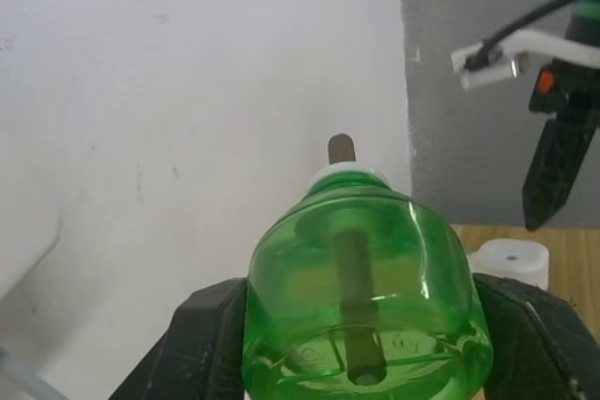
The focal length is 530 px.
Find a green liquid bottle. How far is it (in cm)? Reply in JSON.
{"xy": [366, 338], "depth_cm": 7.9}
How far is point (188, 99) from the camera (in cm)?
27.7
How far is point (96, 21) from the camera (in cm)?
21.8
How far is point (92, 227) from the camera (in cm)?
22.7
